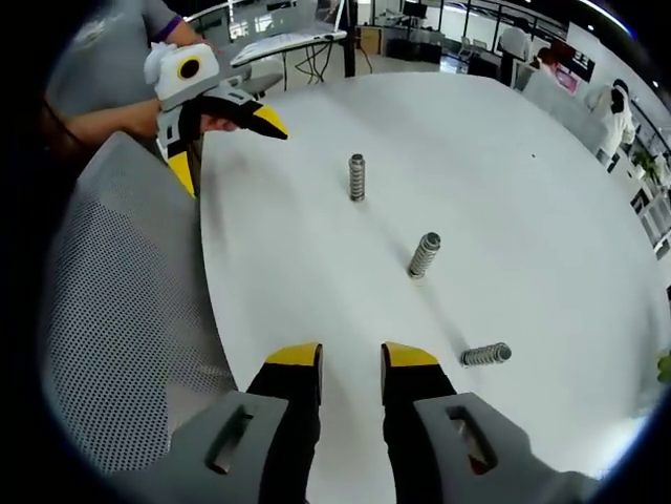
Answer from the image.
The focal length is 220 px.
* **how much farther the spot at (455,312) is than the spot at (414,412):** 4.8 inches.
* **d_depth(the spot at (490,169), the spot at (290,360)):** 7.4 inches.
* **depth reading for the spot at (311,140):** 12.7 inches.
